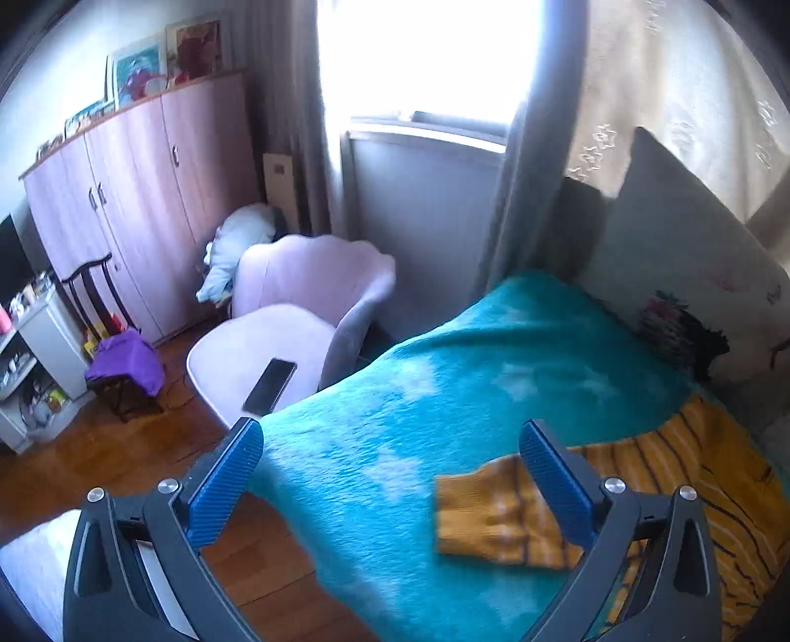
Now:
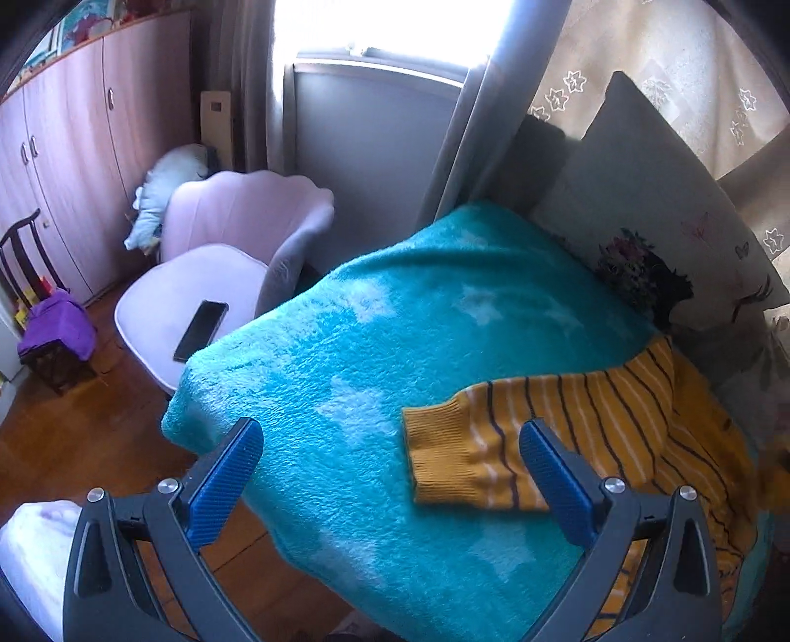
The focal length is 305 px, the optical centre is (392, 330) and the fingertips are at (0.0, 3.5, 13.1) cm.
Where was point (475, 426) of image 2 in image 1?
[498, 493]
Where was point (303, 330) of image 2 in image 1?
[358, 405]
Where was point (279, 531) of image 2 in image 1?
[323, 565]
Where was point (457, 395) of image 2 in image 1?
[484, 466]
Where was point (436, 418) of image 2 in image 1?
[464, 485]
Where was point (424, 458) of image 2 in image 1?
[450, 517]
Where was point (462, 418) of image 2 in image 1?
[487, 486]
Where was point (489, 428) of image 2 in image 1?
[510, 495]
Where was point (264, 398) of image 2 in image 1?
[322, 460]
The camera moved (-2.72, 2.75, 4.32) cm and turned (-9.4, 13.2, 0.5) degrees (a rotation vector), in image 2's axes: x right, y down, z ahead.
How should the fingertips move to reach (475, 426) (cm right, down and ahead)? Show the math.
Match in image 1: (498, 493)
Lens distortion: too large to triangulate
Depth by eye ≈ 22.4 cm
Right of the camera ≈ 6.5 cm
Down from the camera ≈ 7.5 cm
Offset = (right, down, depth) − fingertips = (6.5, 7.5, 22.4) − (0.0, 3.5, 13.1) = (6.5, 4.0, 9.3) cm
Would the fingertips close on that exact spot? no
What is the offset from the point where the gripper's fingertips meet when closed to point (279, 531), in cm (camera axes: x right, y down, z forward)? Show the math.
Match in image 1: (323, 565)
Lens distortion: too large to triangulate
Depth by eye ≈ 17.7 cm
Right of the camera ≈ -8.3 cm
Down from the camera ≈ 14.8 cm
Offset = (right, down, depth) − fingertips = (-8.3, 14.8, 17.7) − (0.0, 3.5, 13.1) = (-8.3, 11.3, 4.6) cm
Would the fingertips close on that exact spot? no
